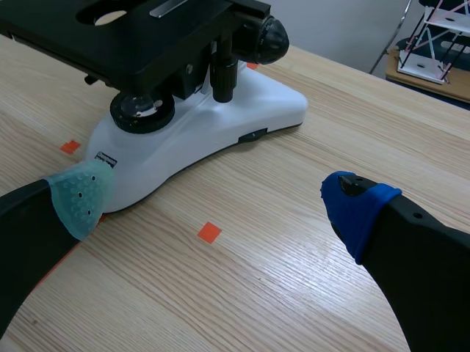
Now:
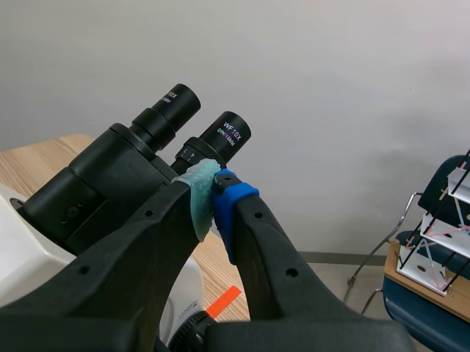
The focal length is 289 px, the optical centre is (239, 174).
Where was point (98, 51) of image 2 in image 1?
out of view
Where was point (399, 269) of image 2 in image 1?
[400, 68]
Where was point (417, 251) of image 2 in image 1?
[416, 52]
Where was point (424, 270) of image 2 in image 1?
[423, 66]
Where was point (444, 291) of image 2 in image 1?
[442, 79]
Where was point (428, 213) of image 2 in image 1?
[429, 6]
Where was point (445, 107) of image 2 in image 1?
out of view
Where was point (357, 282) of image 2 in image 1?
hidden
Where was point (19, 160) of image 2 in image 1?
out of view
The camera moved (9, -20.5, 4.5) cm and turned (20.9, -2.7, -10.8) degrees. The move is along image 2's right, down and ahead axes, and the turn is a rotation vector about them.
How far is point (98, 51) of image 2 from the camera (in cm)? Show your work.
In image 1: out of view, so can't triangulate
Estimated depth ≈ 95.5 cm
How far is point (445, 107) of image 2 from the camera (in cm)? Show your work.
In image 1: out of view, so can't triangulate
Estimated depth ≈ 103.1 cm
